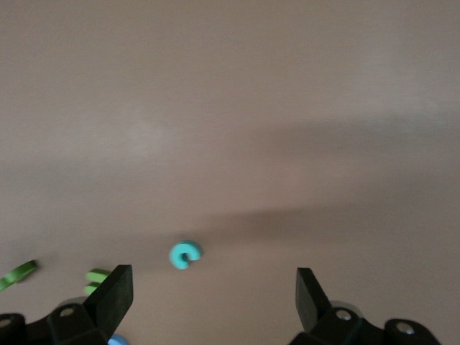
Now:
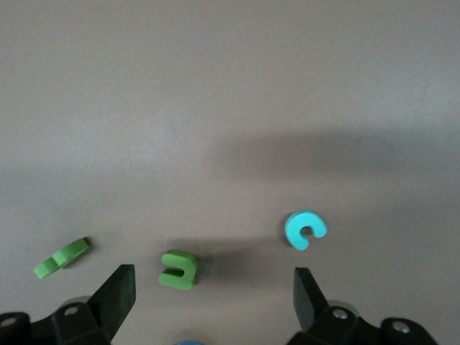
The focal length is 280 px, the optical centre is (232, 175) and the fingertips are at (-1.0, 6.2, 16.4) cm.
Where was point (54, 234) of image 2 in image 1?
[9, 259]
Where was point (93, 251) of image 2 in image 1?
[39, 271]
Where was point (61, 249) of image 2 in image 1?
[12, 271]
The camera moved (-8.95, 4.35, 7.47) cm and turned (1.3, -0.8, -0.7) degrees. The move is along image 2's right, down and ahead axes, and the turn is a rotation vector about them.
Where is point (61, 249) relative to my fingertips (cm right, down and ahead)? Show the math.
Same point in image 1: (12, 271)
Lens distortion: small
With the camera's turn undone = (12, 271) rotated by (-1.3, 0.8, 0.7) degrees = (15, 274)
Disparity in x = 15 - 61 = -46 px
Pixels from centre = 15 - 232 = -217 px
Depth = (focal length * move right - pixels from centre * move ahead) / disparity = (280 * (-8.95) - (-217) * 7.47) / (-46) = (-2506 - (-1620.99)) / (-46) = -885.01 / (-46) = 19.2 cm
Right of the camera = (x - centre x) * depth / focal length = (61 - 232) * 19.2 / 280 = -11.7 cm
Down from the camera = (y - centre y) * depth / focal length = (249 - 175) * 19.2 / 280 = 5.1 cm
Offset = (right, down, depth) - fingertips = (-11.7, 5.1, 19.2) - (-1.0, 6.2, 16.4) = (-10.7, -1.1, 2.8) cm
Is that point where the fingertips would close? no
